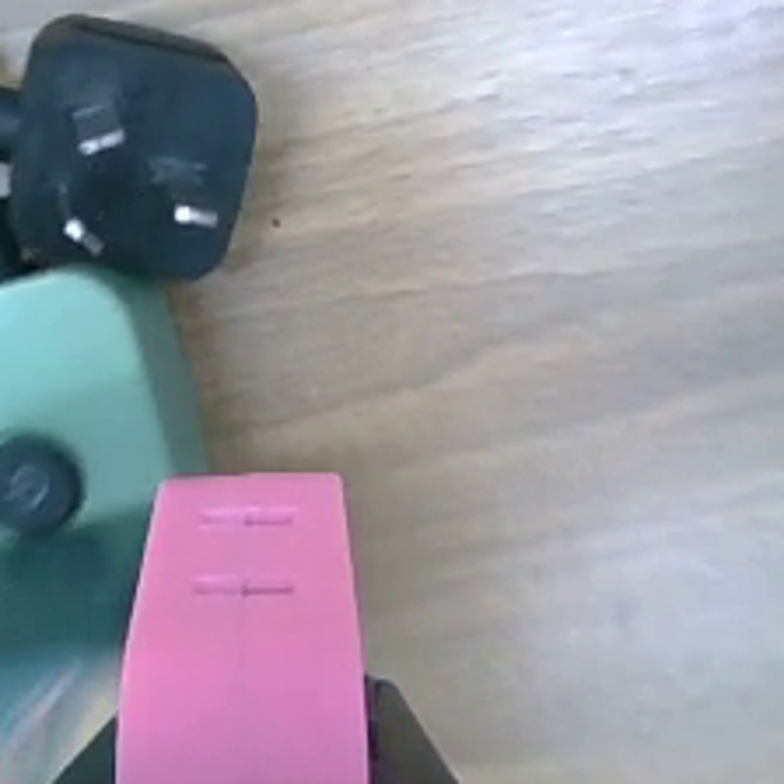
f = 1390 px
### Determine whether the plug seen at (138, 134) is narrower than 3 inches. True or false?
true

